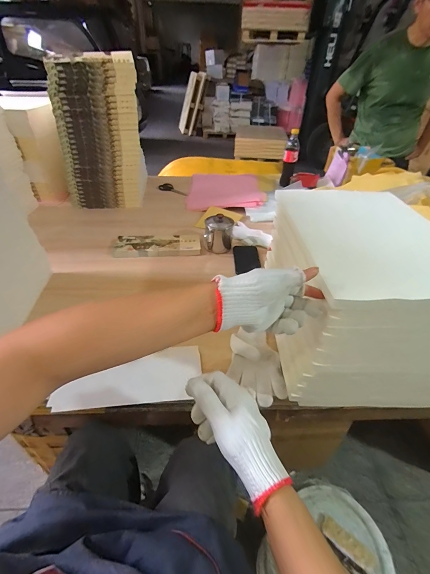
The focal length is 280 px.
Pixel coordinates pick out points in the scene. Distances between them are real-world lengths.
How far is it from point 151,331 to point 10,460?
1.312 meters

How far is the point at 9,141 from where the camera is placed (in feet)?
3.262

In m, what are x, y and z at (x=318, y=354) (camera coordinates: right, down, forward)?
(0.153, 0.100, 0.417)

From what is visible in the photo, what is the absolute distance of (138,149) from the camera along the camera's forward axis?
3.428ft

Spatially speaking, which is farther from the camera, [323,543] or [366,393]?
[366,393]

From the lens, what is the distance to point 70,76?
0.878m

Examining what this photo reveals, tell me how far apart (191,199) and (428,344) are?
1.002 m

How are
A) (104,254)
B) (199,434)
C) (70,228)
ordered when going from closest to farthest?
(199,434) → (104,254) → (70,228)

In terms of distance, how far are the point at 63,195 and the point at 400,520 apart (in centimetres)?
182.1

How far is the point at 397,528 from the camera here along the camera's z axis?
1034mm

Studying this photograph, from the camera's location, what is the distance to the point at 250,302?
317mm

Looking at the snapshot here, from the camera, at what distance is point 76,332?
271mm

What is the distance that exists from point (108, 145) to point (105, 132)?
1.57 inches

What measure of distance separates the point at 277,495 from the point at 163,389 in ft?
0.936

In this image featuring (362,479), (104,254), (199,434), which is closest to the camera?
(199,434)

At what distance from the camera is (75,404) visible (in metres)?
0.489

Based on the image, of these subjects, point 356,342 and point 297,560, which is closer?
point 297,560

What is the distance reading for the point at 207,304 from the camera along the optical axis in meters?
0.308

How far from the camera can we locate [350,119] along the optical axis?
62.77 inches

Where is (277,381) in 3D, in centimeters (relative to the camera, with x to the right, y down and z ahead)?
(11.9, 18.0, 54.1)

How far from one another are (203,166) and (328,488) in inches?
76.36

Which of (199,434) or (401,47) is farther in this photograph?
(401,47)

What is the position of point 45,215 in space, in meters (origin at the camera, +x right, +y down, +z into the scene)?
(-0.647, -0.272, 1.080)
